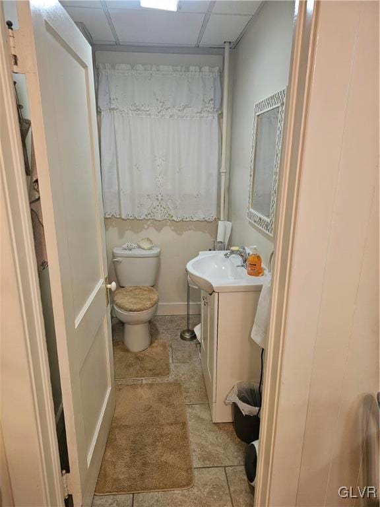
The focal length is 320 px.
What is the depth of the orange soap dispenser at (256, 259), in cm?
189.6
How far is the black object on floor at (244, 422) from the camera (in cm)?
176.1
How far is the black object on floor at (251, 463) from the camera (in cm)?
152.4
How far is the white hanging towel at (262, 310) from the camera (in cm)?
154.1
